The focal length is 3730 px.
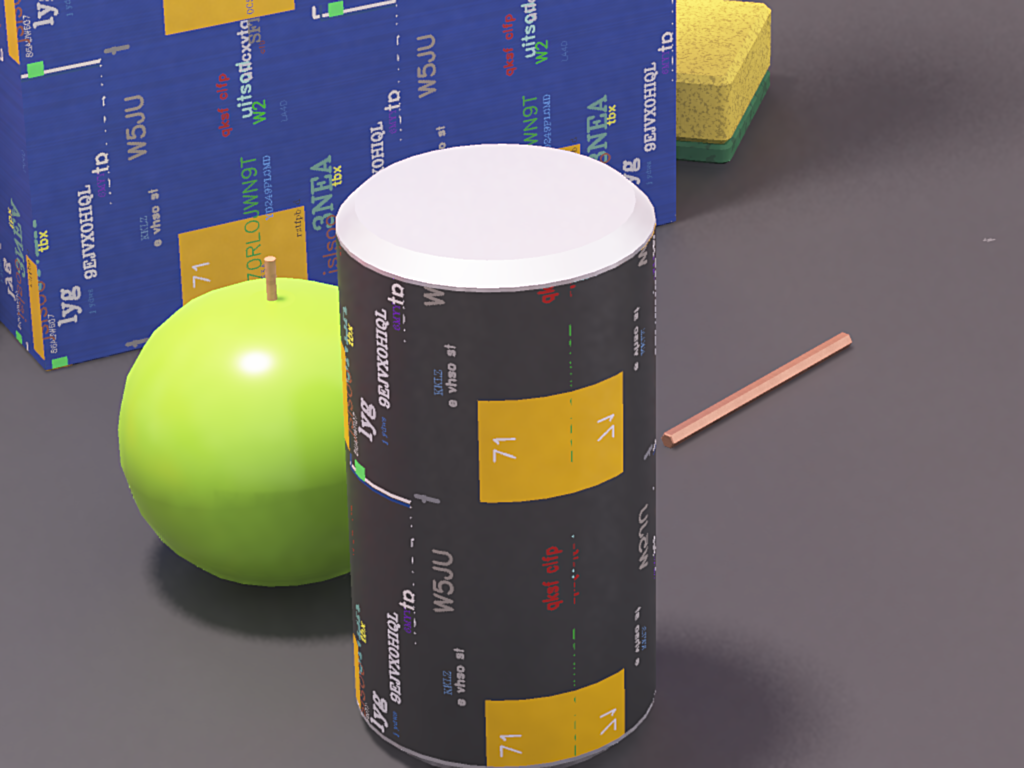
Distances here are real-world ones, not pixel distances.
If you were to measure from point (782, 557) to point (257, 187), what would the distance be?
0.618 ft

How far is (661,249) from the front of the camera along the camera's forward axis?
103.2cm

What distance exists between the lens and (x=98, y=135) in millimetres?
950

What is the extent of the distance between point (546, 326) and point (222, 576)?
0.146 meters

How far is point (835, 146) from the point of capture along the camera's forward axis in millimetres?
1092

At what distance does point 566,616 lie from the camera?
778 millimetres

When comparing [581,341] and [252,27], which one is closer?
[581,341]

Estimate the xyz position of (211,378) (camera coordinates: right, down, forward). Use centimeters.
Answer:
(-6.7, -0.1, 83.5)

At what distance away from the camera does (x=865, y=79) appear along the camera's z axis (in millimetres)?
1137

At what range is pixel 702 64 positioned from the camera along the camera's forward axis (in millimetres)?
1079

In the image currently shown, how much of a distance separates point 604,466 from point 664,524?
0.128m

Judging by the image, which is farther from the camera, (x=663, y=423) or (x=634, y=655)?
(x=663, y=423)

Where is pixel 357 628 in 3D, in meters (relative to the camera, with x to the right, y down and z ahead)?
(-0.033, 0.053, 0.803)

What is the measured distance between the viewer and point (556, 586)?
2.539ft

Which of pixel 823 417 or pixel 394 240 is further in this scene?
pixel 823 417

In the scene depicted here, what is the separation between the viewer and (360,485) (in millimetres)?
781

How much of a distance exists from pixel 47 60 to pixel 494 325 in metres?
0.232
